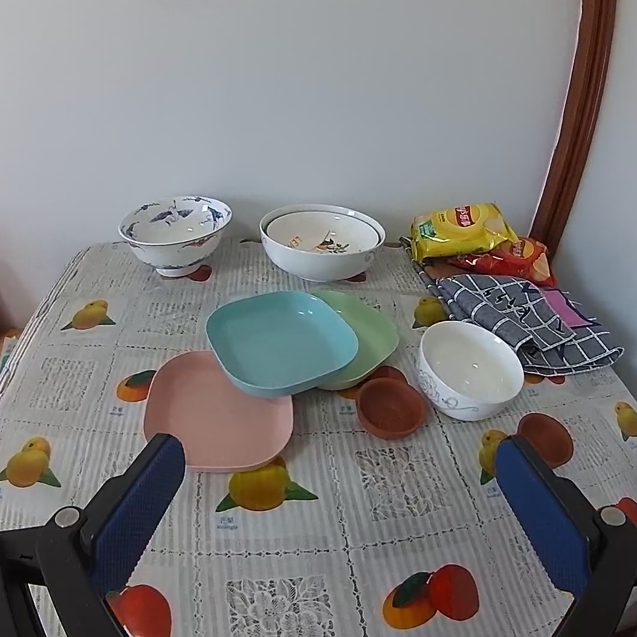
Moving the green plate at [375, 332] over to the pink plate at [227, 430] requires a horizontal shift in the frame to the left.
Vertical direction of the green plate at [375, 332] from the pink plate at [227, 430] in the frame: up
Going from the blue plate at [281, 343] to the green plate at [375, 332] in camera left/right, up/down and forward/back terms: 0.105 meters to the right, 0.011 meters up and 0.064 meters forward.
